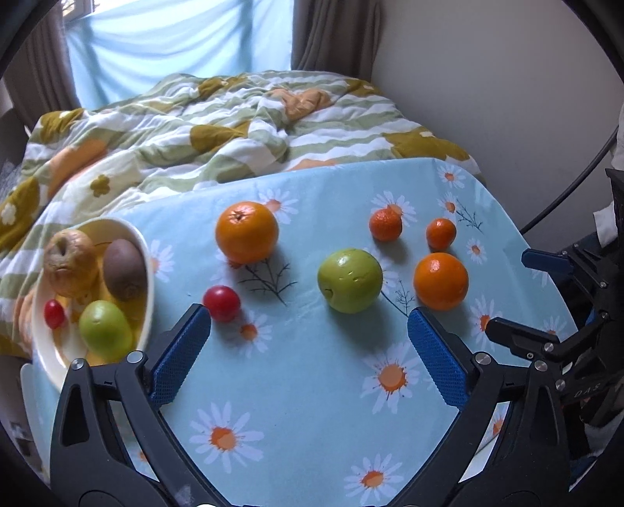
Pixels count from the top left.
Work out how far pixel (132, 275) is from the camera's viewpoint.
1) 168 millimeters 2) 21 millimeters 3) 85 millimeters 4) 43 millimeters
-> 1) 168 millimeters
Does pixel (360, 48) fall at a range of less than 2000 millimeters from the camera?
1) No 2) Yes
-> 2) Yes
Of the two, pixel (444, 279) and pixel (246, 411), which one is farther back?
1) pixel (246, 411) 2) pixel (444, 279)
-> 2) pixel (444, 279)
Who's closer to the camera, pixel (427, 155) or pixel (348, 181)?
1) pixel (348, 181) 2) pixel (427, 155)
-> 1) pixel (348, 181)
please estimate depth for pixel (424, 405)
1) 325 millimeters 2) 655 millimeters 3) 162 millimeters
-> 3) 162 millimeters
